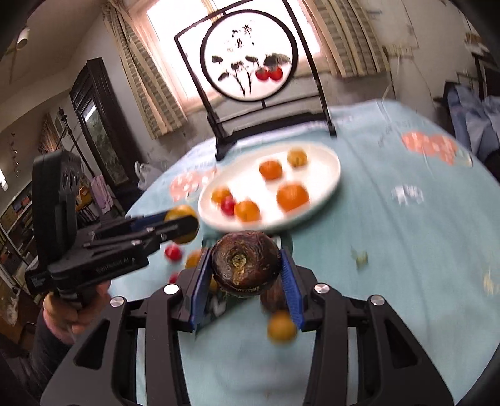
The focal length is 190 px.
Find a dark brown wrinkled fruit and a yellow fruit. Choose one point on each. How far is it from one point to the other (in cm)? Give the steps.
Dark brown wrinkled fruit: at (245, 258), depth ≈ 10.4 cm
Yellow fruit: at (282, 330), depth ≈ 13.6 cm
Difference across the image ≈ 8.3 cm
Depth difference = 13.6 - 10.4 = 3.2 cm
Total distance = √(difference across the image² + depth difference²) = √(8.3² + 3.2²) = 8.9 cm
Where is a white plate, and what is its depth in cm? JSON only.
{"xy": [320, 176], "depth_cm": 31.2}
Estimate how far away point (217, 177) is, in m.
0.406
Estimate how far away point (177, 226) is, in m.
0.167
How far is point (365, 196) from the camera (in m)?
0.238
